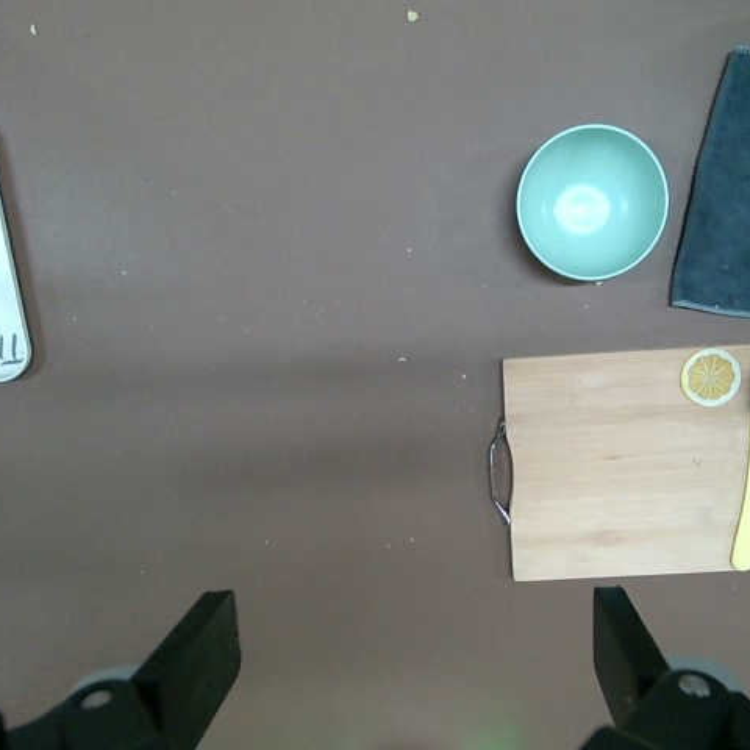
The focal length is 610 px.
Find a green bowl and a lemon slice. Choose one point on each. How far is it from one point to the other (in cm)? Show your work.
Green bowl: at (594, 188), depth ≈ 57.1 cm
Lemon slice: at (711, 374), depth ≈ 59.5 cm
Offset across the image ≈ 21.4 cm
Depth offset = 59.5 − 57.1 = 2.4 cm
Total distance = √(offset across the image² + depth offset²) = √(21.4² + 2.4²) = 21.5 cm
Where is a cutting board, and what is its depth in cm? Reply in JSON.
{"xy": [628, 472], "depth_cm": 61.6}
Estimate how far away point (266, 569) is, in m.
0.65
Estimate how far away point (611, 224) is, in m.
0.57
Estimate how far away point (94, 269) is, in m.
0.60
